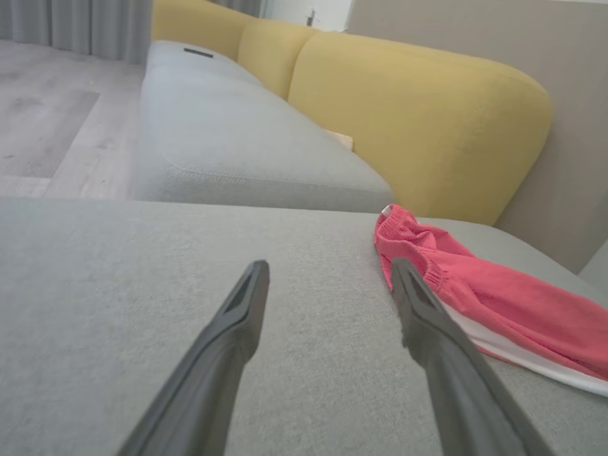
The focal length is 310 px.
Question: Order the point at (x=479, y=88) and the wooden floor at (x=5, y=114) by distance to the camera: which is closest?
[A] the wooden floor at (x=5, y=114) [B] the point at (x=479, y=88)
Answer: [B]

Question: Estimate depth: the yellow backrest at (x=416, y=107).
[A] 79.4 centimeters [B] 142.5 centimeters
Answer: [A]

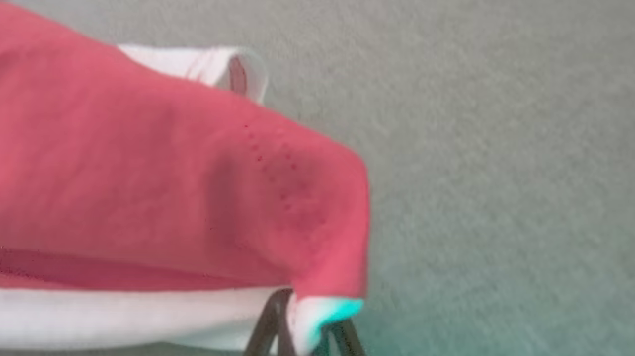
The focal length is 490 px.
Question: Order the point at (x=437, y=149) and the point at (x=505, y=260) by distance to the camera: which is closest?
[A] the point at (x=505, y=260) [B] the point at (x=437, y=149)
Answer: [A]

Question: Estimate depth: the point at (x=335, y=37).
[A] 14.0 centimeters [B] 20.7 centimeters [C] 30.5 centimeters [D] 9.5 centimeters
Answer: [B]

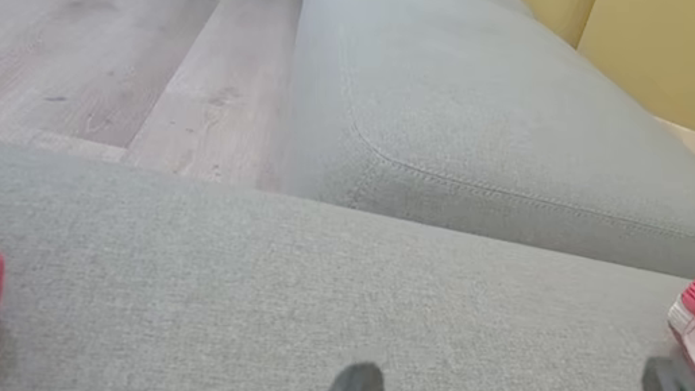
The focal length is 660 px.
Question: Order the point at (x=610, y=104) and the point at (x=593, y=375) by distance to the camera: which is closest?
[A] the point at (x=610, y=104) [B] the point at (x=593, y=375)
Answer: [B]

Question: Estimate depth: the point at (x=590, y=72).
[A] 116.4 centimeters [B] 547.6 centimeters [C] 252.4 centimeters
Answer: [A]

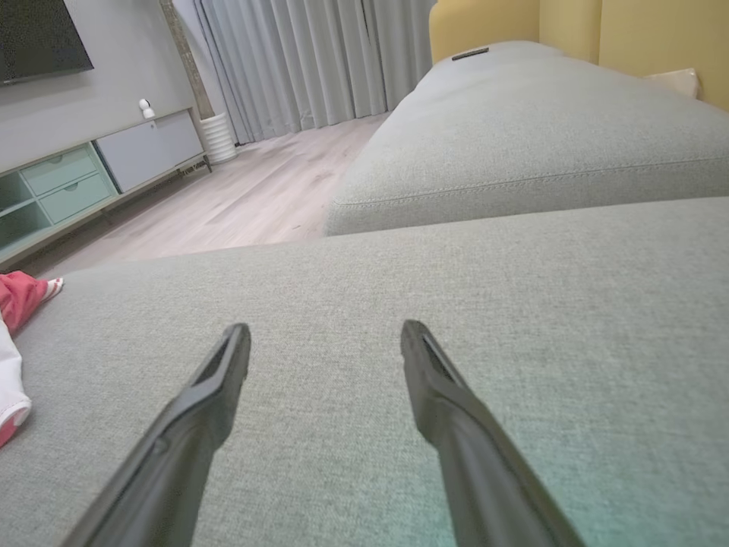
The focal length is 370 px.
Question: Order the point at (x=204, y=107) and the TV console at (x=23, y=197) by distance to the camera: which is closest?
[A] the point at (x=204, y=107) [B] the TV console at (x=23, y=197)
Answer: [B]

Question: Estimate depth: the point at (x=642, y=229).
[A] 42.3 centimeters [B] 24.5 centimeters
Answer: [B]

